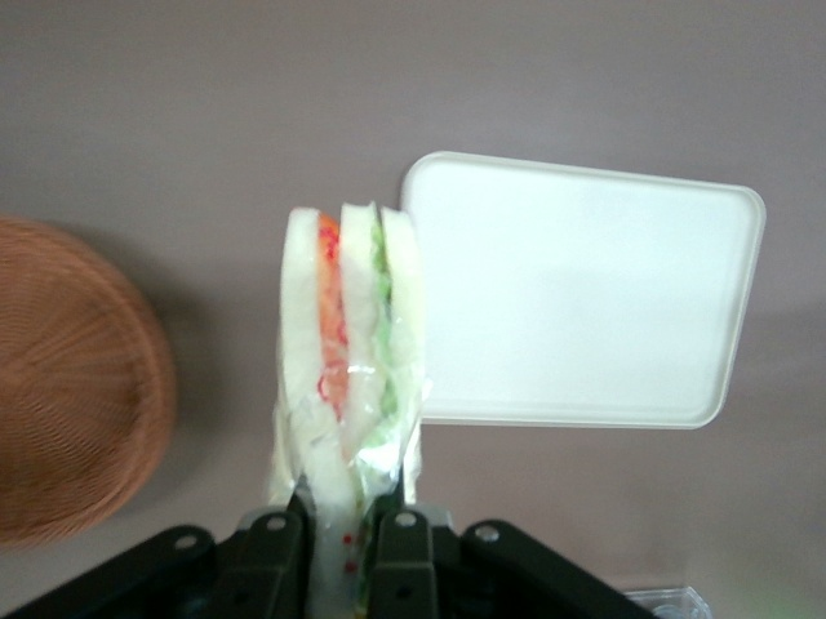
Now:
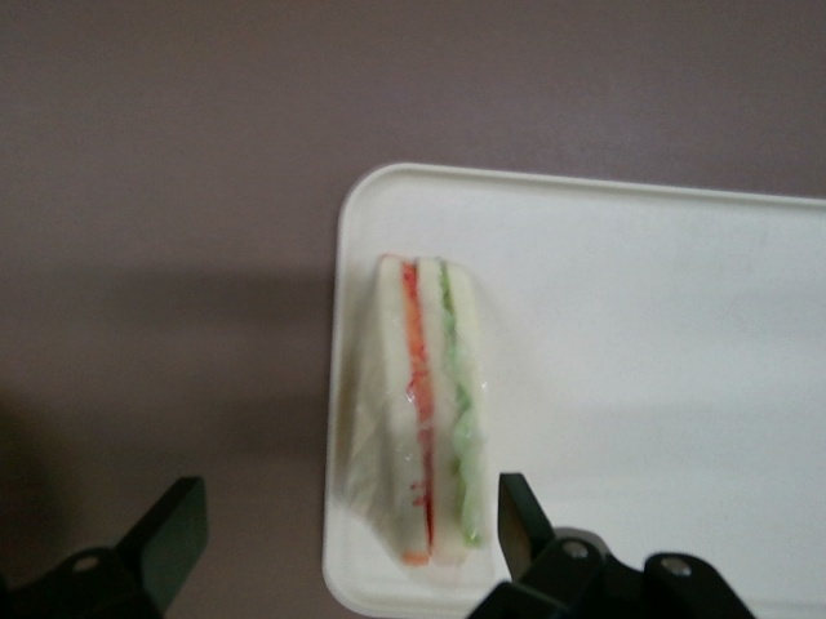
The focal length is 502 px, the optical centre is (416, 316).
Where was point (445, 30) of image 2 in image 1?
[459, 77]
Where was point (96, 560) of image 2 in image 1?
on the gripper
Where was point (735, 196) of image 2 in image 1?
[615, 174]
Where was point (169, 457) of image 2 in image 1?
hidden
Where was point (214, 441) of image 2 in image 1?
hidden
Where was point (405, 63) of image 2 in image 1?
[437, 95]
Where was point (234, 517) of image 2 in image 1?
hidden
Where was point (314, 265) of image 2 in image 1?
hidden
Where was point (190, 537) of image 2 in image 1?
on the gripper
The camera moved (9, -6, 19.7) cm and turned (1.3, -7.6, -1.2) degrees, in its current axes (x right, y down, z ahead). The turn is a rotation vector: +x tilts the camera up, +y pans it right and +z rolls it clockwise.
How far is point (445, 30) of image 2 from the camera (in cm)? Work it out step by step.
In image 1: (459, 77)
Lens distortion: small
Without the rotation = (459, 77) rotated by (-1.3, 7.6, 1.2) degrees = (531, 88)
Shift in x = 531 - 445 = 86 px
Pixels from centre = 531 - 416 = 115 px
Depth = (focal length × move right - pixels from centre × move ahead) / shift = (502 × 9 - 115 × 19.7) / 86 = (4518 - 2265.5) / 86 = 2252.5 / 86 = 26.2 cm
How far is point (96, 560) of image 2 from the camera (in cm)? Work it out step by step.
In image 1: it moves with the camera, so can't triangulate
Estimated depth ≈ 10.3 cm
